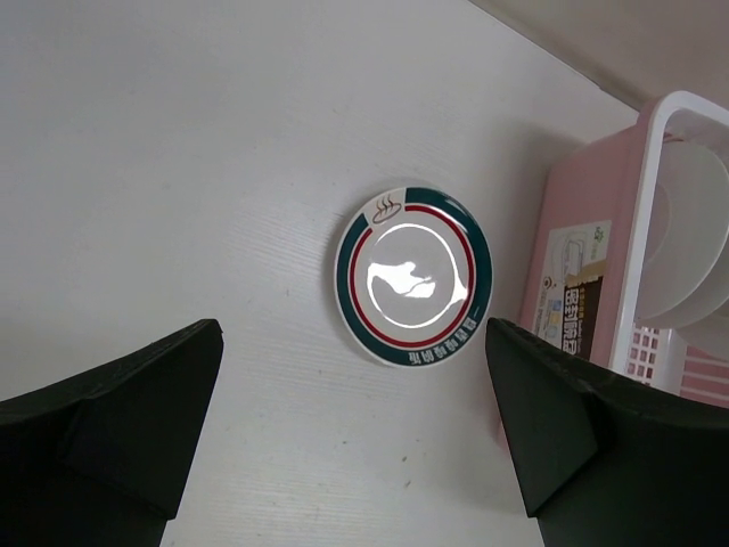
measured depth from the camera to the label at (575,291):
438 millimeters
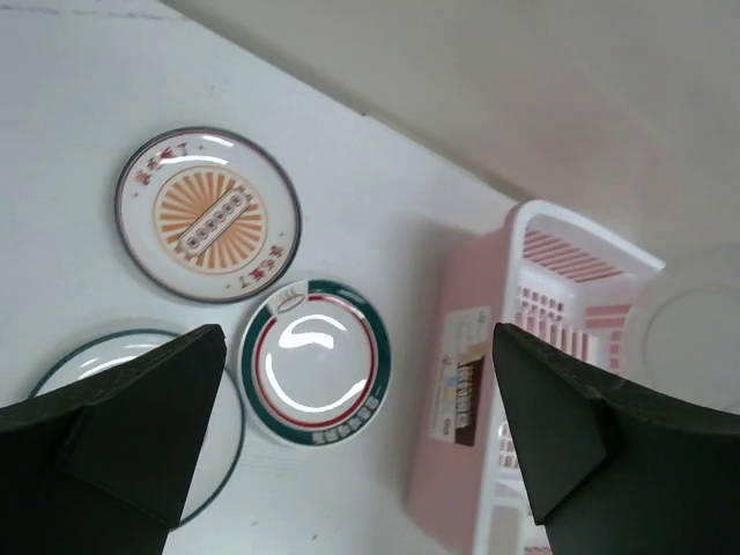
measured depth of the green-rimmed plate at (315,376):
489 millimeters
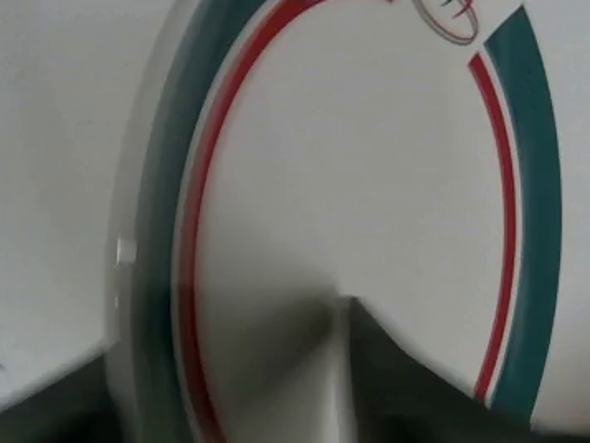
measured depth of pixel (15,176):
298 millimeters
